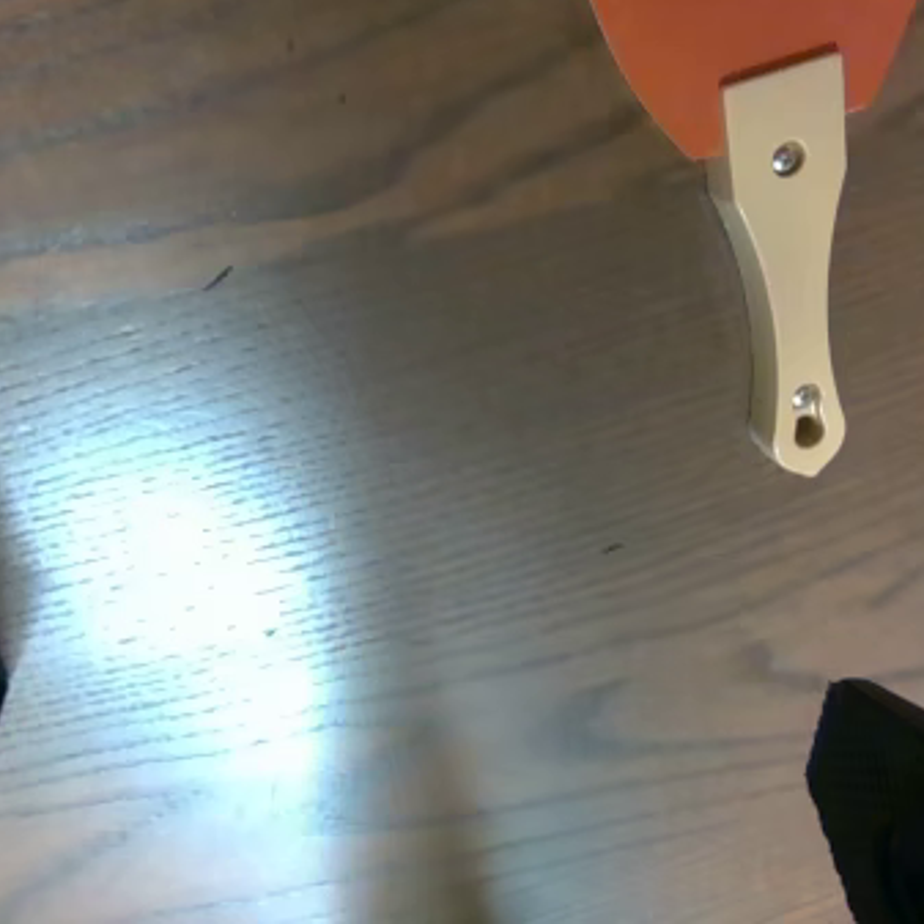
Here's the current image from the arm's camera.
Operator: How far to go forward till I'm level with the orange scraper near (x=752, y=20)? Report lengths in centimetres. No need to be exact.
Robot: 18
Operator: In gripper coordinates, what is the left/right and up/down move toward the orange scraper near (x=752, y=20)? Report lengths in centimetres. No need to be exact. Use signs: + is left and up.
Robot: (-10, 7)
